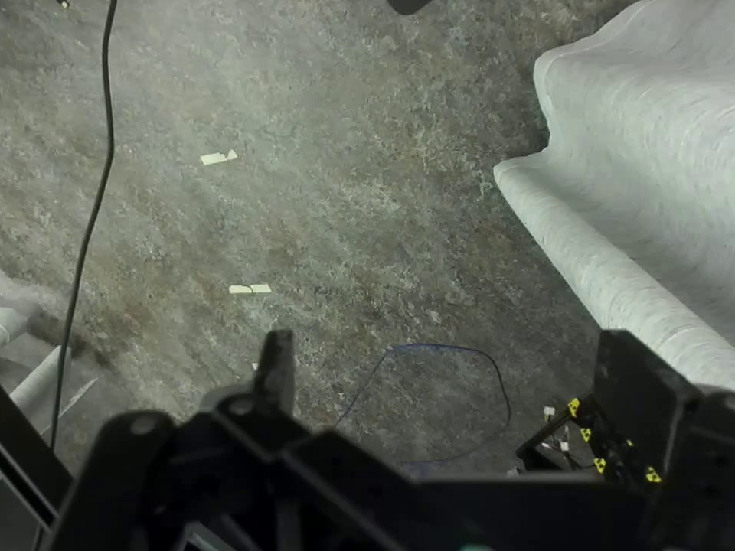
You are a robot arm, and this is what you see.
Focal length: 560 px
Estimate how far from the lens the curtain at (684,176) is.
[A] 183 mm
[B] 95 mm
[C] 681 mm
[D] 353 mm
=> [C] 681 mm
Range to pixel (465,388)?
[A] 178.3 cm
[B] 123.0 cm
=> [A] 178.3 cm
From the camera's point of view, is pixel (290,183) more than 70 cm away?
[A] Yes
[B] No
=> [A] Yes
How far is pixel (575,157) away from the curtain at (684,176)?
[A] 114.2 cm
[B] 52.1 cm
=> [B] 52.1 cm
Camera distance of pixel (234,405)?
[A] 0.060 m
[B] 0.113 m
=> [B] 0.113 m
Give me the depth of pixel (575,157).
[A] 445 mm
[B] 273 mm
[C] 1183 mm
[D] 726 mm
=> [C] 1183 mm
